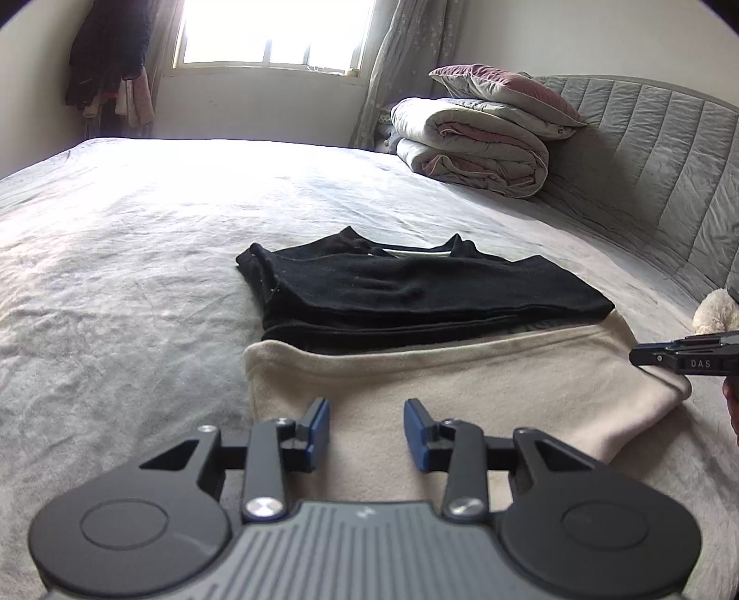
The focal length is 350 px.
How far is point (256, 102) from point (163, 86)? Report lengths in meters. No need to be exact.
0.76 meters
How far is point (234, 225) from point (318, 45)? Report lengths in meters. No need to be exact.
2.61 meters
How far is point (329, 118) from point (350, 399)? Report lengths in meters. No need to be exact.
2.61 meters
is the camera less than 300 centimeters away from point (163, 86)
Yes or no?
yes
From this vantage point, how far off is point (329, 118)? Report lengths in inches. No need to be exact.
88 inches
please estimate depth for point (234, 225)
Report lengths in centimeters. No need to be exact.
39 centimeters
